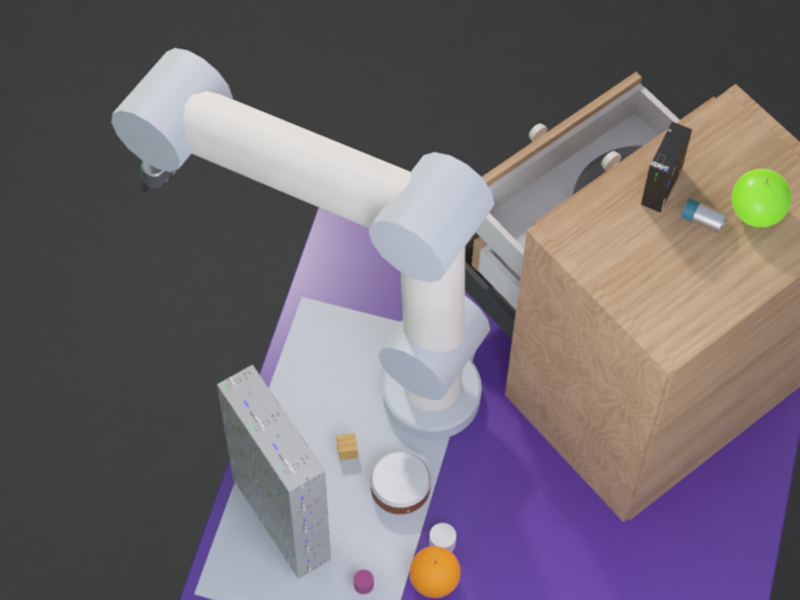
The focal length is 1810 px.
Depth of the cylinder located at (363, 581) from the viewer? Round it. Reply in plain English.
Around 2.5 m.
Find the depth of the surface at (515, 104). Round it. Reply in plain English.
3.7 m from the camera.
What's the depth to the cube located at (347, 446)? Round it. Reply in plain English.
About 2.6 m from the camera.
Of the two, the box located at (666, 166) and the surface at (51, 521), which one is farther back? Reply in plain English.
Farther: the surface at (51, 521)
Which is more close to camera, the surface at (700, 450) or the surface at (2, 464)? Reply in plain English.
That's the surface at (700, 450).
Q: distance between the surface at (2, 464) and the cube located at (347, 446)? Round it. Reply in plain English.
I'd say 1.0 m.
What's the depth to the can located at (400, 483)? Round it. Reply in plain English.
Maybe 2.5 m.
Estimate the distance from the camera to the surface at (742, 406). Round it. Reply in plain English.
I'd estimate 2.5 m.
